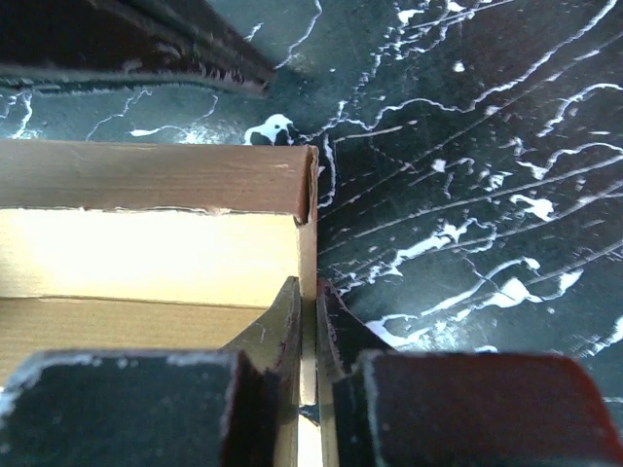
<question>At what distance from the camera does pixel (401, 98) appear? A rough figure will do.</question>
<answer>approx. 20 centimetres</answer>
<question>Pick the nearer of pixel (188, 62) and pixel (323, 48).</question>
<answer>pixel (188, 62)</answer>
<question>If you stretched a string from pixel (401, 98) straight to pixel (510, 169), how long would it be? A rough figure will do.</question>
<answer>approx. 7 centimetres</answer>
<question>Depth reading at pixel (410, 25)? A rough figure will do.</question>
<answer>approx. 19 centimetres</answer>
<question>Could you estimate how far pixel (557, 104) is from the camera? A rough figure will do.</question>
<answer>approx. 18 centimetres</answer>
